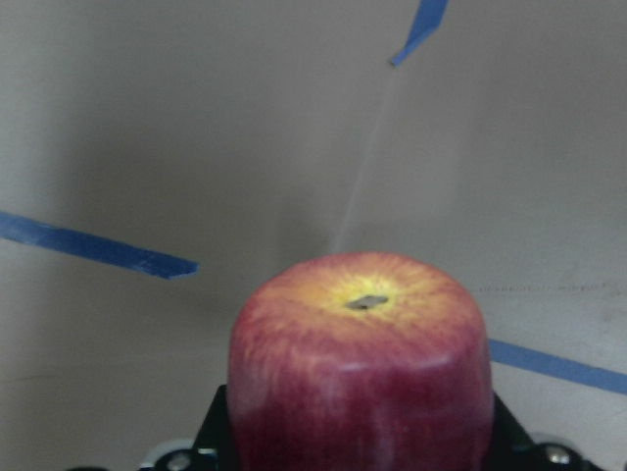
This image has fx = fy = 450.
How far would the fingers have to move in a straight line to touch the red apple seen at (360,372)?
Approx. 1.6in
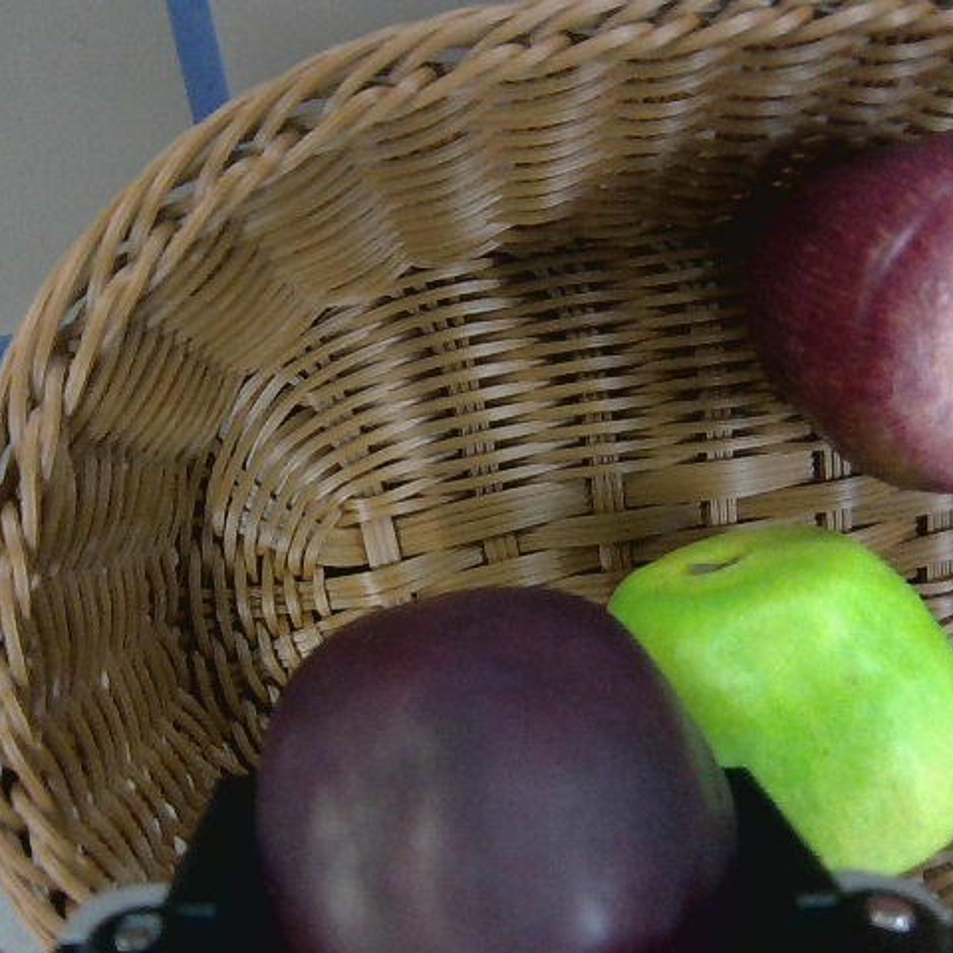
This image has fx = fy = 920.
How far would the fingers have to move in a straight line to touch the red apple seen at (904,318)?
Approx. 5.2in
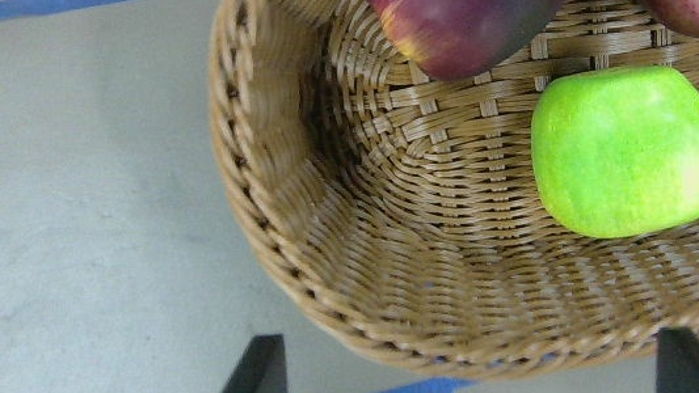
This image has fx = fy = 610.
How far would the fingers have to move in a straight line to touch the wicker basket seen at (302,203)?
Approx. 4.8in
